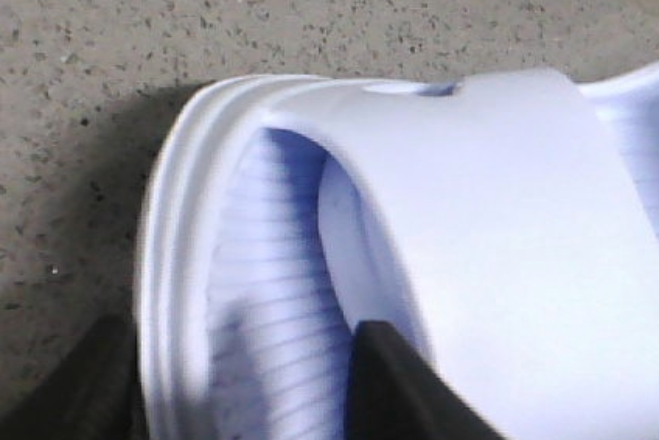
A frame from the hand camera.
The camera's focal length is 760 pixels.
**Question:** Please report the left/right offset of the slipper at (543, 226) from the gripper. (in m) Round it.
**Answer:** Right by 0.06 meters.

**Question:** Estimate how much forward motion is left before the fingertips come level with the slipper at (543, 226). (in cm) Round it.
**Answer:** ~5 centimeters.

